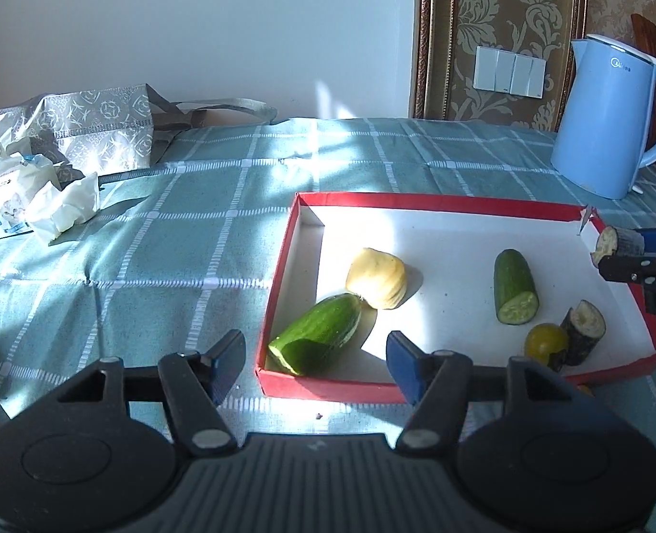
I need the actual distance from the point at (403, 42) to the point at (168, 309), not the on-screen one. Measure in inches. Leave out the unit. 24.1
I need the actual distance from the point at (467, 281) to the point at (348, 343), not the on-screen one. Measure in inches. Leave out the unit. 4.6
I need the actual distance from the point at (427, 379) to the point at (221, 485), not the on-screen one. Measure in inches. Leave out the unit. 2.6
